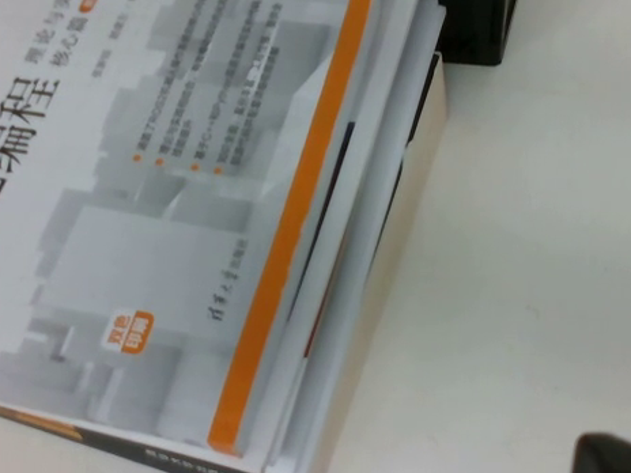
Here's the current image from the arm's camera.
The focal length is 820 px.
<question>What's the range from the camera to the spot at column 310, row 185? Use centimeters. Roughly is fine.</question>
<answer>Approximately 28 cm.</answer>
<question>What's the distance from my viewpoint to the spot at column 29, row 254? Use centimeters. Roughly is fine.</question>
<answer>That's 28 cm.</answer>
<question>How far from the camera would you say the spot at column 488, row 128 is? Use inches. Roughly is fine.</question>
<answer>It's roughly 15 in from the lens.</answer>
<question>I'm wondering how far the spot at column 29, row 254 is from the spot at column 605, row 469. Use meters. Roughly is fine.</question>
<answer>Around 0.22 m.</answer>
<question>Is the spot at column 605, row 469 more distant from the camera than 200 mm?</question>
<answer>No.</answer>
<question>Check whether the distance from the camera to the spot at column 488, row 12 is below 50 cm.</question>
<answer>Yes.</answer>
